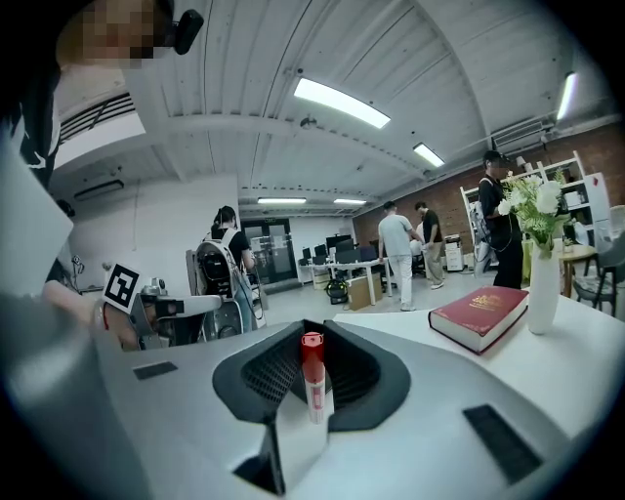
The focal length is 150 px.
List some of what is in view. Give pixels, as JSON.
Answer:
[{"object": "pen", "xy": [312, 376]}]

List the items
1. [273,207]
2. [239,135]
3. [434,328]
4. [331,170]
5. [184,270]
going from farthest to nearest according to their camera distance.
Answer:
[273,207] → [331,170] → [184,270] → [239,135] → [434,328]

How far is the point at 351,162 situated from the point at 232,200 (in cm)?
255.8

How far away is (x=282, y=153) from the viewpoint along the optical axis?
2.345 m

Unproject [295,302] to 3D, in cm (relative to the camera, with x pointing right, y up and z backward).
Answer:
(-41.0, -126.1, -336.8)

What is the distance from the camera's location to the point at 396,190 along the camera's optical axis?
4444 mm

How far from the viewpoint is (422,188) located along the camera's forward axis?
145.29 inches

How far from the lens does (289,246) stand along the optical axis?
194.88 inches

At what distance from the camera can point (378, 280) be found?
2502 mm

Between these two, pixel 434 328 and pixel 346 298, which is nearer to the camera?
pixel 434 328

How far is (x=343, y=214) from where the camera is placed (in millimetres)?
5319

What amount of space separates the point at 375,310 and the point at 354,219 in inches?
162.37

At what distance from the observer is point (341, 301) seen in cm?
279.1

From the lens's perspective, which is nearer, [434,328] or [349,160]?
[434,328]

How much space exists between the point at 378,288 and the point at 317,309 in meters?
1.198

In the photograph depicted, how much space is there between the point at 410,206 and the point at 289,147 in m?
4.022

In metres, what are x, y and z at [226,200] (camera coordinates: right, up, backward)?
(-1.578, 0.884, -2.397)

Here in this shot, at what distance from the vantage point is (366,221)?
17.459ft
